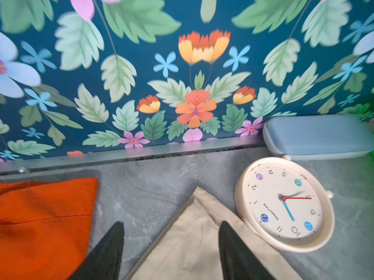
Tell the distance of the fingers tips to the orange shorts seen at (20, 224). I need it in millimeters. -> about 271 mm
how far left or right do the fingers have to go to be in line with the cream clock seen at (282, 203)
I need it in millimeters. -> right 167 mm
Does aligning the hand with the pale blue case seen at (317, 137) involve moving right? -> yep
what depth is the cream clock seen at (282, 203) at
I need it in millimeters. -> about 234 mm
